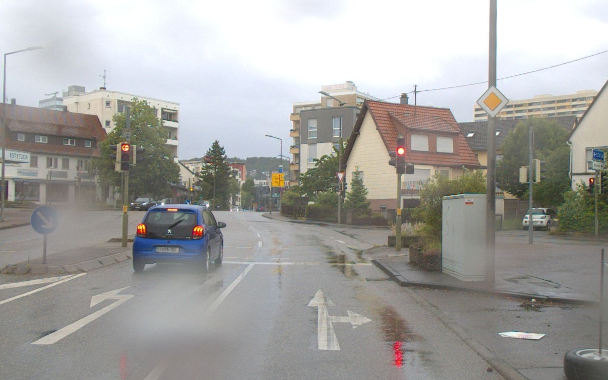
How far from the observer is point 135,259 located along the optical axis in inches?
678

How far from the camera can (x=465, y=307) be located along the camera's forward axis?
9.44m

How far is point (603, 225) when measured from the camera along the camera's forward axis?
34791 mm

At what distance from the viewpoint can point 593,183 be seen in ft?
115

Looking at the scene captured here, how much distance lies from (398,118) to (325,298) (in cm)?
4095

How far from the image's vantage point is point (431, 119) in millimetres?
52361

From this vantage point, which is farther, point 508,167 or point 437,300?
point 508,167

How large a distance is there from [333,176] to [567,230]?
24167mm

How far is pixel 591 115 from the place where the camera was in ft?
126

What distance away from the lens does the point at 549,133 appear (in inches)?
2145

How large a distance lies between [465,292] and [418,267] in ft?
11.5

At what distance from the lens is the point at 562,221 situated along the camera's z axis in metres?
36.0

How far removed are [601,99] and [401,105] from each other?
686 inches

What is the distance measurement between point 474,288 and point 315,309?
3.20 meters

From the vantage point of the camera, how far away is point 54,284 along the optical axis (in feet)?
39.7

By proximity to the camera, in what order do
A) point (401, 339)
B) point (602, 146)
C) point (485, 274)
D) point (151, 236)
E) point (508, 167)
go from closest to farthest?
point (401, 339) → point (485, 274) → point (151, 236) → point (602, 146) → point (508, 167)

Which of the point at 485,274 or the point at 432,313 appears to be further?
the point at 485,274

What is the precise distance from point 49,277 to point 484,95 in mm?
8935

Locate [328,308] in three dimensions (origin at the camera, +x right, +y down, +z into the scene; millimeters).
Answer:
(357, 1658, 9666)

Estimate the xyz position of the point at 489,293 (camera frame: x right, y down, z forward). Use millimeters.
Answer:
(3082, 1638, 10864)

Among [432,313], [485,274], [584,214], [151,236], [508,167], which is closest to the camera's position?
[432,313]

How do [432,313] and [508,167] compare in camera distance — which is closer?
[432,313]

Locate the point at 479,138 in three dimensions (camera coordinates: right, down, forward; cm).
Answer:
(1912, -539, 7146)
